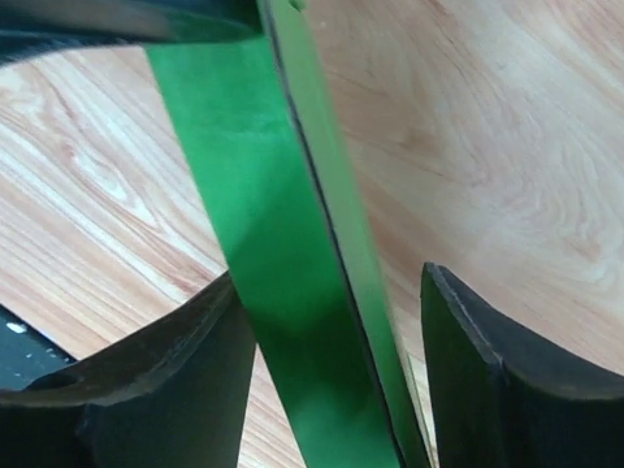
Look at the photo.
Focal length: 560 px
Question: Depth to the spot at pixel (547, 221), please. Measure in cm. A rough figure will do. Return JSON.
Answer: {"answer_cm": 20}

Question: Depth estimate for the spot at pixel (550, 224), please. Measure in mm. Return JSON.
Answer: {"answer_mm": 198}

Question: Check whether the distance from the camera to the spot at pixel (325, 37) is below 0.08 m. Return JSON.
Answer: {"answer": false}

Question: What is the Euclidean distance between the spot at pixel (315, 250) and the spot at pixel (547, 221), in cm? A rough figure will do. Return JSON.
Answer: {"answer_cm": 13}

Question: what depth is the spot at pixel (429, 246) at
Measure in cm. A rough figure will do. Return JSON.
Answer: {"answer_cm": 21}

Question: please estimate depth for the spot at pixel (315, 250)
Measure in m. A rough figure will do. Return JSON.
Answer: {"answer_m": 0.10}

